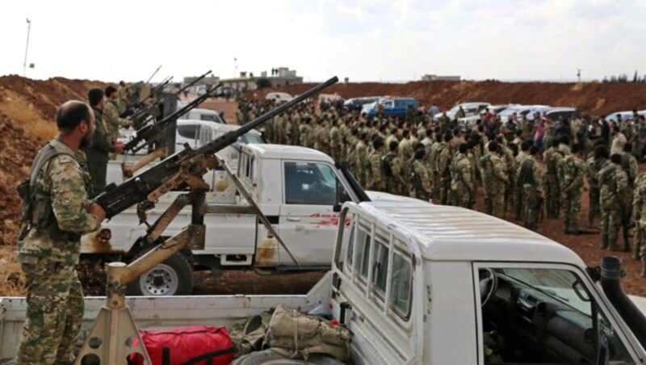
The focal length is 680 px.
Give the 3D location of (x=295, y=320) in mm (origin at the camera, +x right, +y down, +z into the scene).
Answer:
(-168, 837, 4090)

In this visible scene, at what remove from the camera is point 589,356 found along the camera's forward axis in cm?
368

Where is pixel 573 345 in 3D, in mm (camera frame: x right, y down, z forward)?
(1401, 909, 3783)

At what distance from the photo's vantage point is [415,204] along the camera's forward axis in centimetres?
482

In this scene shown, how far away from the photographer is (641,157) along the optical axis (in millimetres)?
20594

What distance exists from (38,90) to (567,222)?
32.8 meters

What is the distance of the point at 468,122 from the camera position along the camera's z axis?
3114cm

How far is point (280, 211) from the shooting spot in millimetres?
7883

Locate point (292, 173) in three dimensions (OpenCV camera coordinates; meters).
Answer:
(-0.36, -0.11, 7.96)

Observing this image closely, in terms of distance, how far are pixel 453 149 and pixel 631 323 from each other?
11.2 metres

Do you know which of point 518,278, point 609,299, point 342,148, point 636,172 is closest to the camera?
point 609,299

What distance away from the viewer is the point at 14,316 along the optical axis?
14.7 feet

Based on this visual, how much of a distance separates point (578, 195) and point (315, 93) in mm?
7503

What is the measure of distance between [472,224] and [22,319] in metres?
2.99

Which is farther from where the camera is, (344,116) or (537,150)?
(344,116)

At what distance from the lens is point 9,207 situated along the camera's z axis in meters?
12.9

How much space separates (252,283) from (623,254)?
247 inches

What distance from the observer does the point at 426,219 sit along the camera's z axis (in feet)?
13.2

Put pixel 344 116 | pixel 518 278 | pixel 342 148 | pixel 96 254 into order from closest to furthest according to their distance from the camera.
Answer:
pixel 518 278 → pixel 96 254 → pixel 342 148 → pixel 344 116

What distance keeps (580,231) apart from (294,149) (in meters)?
7.03

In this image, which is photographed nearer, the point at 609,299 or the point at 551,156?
the point at 609,299

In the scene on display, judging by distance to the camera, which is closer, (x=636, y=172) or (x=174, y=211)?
(x=174, y=211)

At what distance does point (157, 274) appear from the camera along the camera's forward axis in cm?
755
